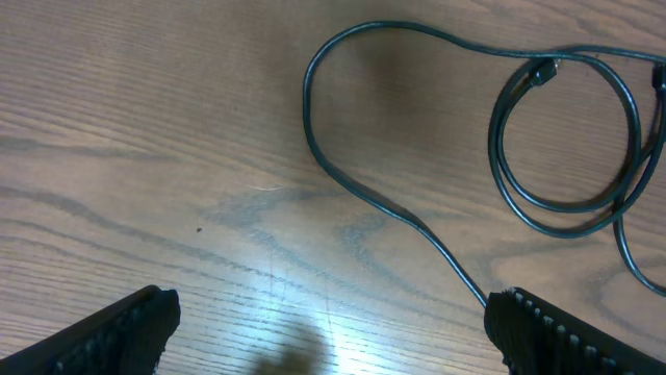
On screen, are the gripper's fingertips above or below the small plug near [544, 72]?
below

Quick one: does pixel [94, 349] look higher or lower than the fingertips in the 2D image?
lower

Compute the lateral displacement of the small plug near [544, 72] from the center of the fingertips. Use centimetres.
18.2 cm to the right

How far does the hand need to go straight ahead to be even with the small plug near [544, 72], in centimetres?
23.5 cm

